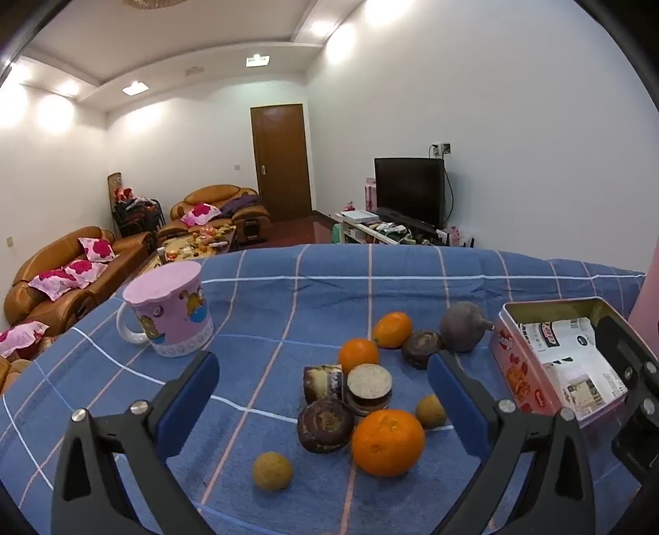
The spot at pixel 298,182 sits 412 cm from the camera.
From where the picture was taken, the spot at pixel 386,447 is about 12 cm away.
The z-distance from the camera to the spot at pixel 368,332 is 26 cm.
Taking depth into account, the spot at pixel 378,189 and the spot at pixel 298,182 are 251 cm apart.
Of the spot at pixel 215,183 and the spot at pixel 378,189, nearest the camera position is the spot at pixel 378,189.
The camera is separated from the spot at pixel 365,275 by 30 cm.
